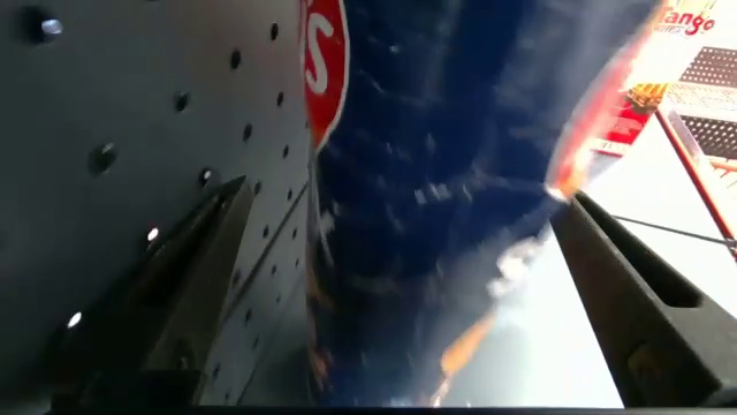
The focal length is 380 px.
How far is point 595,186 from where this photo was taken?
29.5 centimetres

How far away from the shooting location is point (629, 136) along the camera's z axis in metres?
0.311

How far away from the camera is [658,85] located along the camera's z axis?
285 millimetres

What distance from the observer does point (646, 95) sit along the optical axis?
29.0 centimetres

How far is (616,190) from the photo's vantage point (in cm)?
29.2

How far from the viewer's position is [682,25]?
265 millimetres
